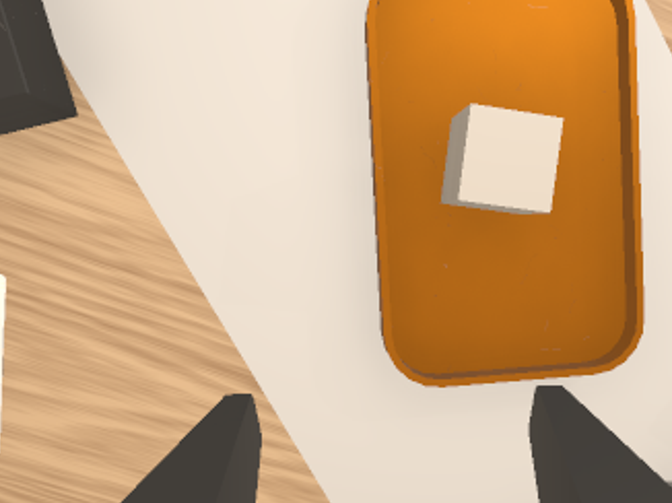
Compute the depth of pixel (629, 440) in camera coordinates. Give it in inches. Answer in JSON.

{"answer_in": 13.1}

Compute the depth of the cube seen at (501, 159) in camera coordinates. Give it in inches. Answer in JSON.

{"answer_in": 11.0}

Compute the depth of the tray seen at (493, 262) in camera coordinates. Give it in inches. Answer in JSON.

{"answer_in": 12.7}

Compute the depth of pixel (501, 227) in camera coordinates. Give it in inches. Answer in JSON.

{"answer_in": 12.7}

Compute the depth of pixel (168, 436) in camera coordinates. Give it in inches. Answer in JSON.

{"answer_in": 12.9}

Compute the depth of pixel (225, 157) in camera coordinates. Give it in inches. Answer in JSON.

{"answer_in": 12.6}

